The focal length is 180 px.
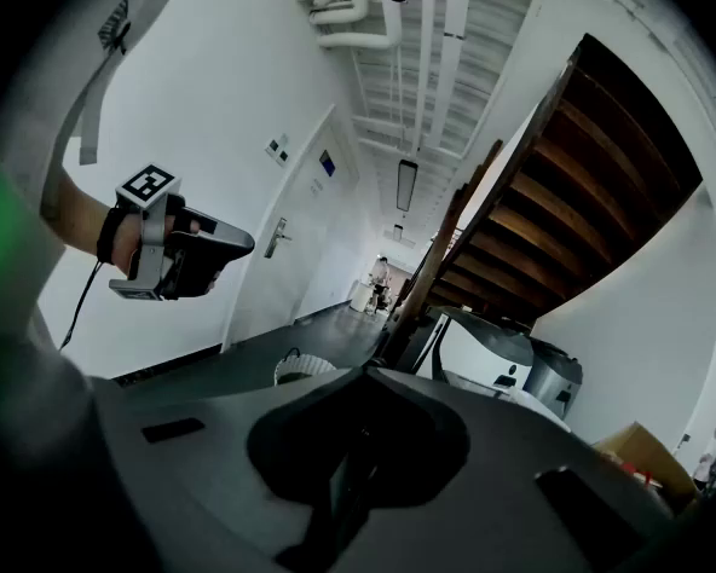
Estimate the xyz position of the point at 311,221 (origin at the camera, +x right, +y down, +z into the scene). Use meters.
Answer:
(-0.464, -0.638, 1.719)

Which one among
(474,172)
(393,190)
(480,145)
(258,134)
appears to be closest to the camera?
(258,134)

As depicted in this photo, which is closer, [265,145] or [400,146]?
[265,145]

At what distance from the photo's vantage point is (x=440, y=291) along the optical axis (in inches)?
78.39

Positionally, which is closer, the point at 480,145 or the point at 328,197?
the point at 480,145

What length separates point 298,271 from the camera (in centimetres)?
192.1

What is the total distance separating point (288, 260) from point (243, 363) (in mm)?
978

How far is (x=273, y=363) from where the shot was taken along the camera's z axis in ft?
4.797

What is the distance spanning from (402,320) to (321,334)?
1184 mm

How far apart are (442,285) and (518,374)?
1.403 meters

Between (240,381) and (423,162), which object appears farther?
(423,162)

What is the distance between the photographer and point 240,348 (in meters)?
1.410

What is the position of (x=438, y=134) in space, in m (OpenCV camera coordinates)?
(0.650, -1.252, 1.149)

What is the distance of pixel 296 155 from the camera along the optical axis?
1.095 m

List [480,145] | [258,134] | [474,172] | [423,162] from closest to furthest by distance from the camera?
[258,134]
[480,145]
[474,172]
[423,162]

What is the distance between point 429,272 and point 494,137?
136.1cm

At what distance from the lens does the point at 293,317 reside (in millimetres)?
2250

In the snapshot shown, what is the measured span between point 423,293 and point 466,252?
0.603 metres

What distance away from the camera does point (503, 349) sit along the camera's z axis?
0.661m

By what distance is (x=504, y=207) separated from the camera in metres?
1.036

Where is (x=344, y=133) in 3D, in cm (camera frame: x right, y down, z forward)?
(-14.5, -143.0, 140.0)

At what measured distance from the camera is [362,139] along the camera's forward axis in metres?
1.641

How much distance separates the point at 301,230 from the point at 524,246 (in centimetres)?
200.1
